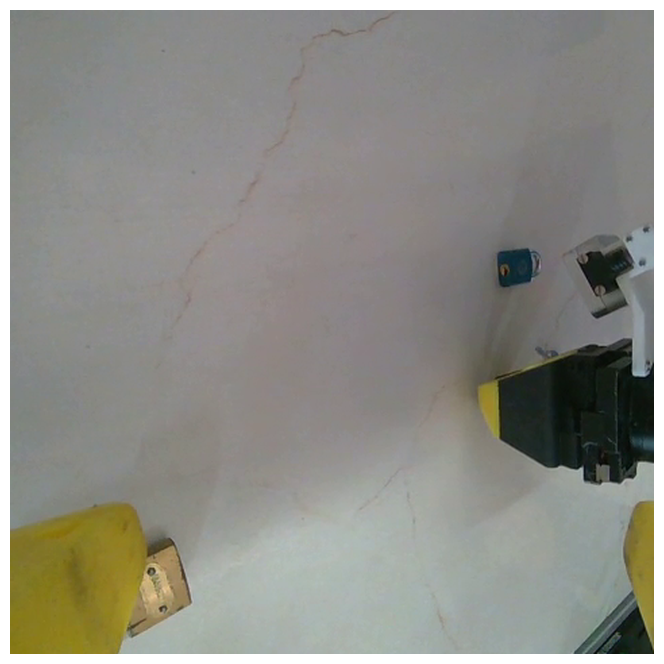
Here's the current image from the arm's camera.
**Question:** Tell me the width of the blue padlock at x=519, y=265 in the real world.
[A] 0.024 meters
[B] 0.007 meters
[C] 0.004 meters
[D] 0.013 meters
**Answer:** A

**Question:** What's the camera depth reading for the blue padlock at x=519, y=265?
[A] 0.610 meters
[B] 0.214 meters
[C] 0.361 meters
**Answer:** C

